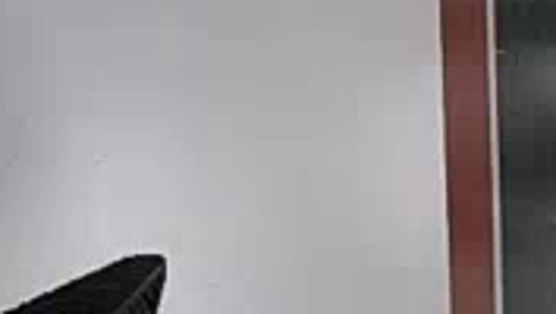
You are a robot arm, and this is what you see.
What depth does the camera see pixel (463,7) at? Answer in a sentence. Seen from the camera, pixel (463,7) lies at a depth of 275 centimetres.
What's the range from the camera to pixel (353,180)? Answer in a sentence. The distance between the camera and pixel (353,180) comes out to 47 centimetres.
Along the viewing direction, how far away is pixel (513,230)? Answer in a sentence. Looking through the camera, pixel (513,230) is about 335 centimetres away.
Roughly how far is pixel (353,180) from pixel (513,230) in the actual scene? Answer in a sentence. A string stretched from pixel (353,180) to pixel (513,230) would measure 312 centimetres.
